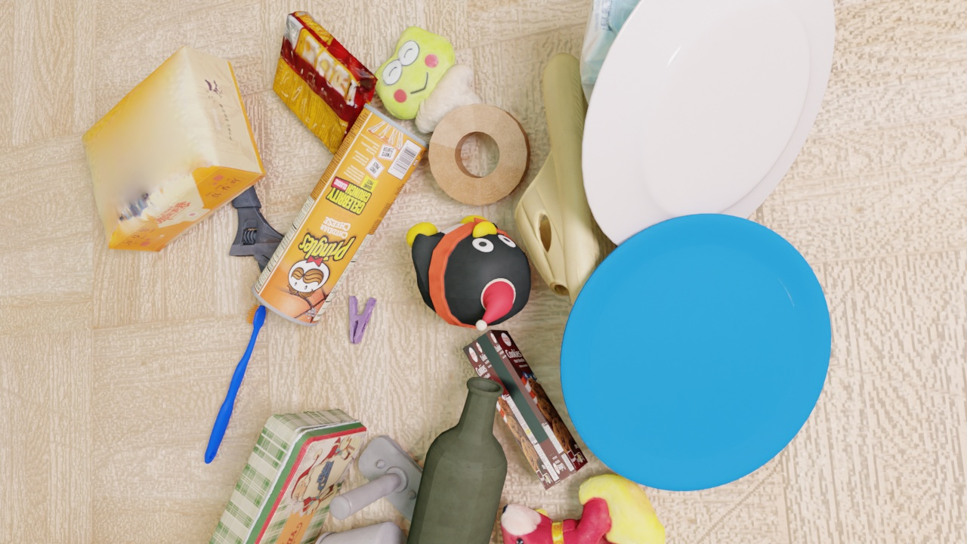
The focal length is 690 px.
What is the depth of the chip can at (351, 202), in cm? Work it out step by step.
Edge pixels: (397, 122), (278, 314)
Physical size parallel to the image plane ≈ 22.6 cm
Size in pixels = √((397 − 278)² + (314 − 122)²) = 226 px
Depth = focal length × physical size ÷ size in pixels = 690 × 22.6 ÷ 226 = 69.0 cm
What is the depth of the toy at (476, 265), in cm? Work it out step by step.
Edge pixels: (414, 270), (530, 270)
Physical size parallel to the image plane ≈ 10.3 cm
Size in pixels = 530 − 414 = 116 px
Depth = focal length × physical size ÷ size in pixels = 690 × 10.3 ÷ 116 = 61.3 cm
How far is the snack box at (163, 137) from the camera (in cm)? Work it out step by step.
Edge pixels: (95, 203), (242, 100)
Physical size parallel to the image plane ≈ 19.3 cm
Size in pixels = √((242 − 95)² + (203 − 100)²) = 179 px
Depth = focal length × physical size ÷ size in pixels = 690 × 19.3 ÷ 179 = 74.4 cm
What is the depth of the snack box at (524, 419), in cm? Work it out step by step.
Edge pixels: (480, 335), (567, 476)
Physical size parallel to the image plane ≈ 14.9 cm
Size in pixels = √((567 − 480)² + (476 − 335)²) = 166 px
Depth = focal length × physical size ÷ size in pixels = 690 × 14.9 ÷ 166 = 61.9 cm
